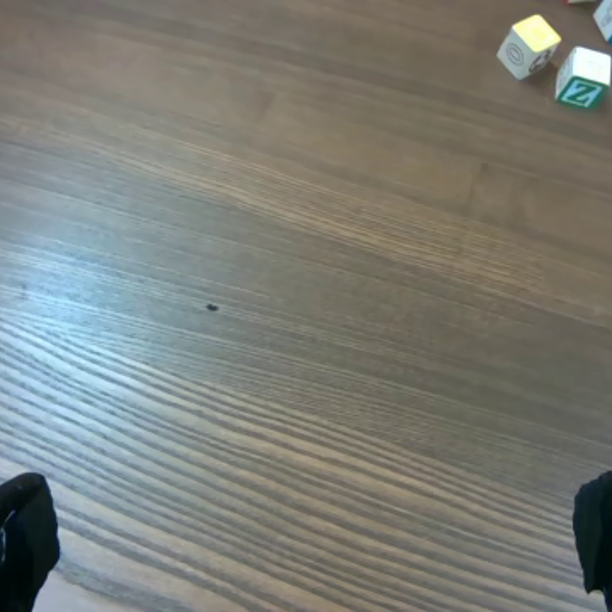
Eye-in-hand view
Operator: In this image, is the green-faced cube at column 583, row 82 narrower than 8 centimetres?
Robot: Yes
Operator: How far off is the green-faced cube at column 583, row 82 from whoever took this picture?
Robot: 419 millimetres
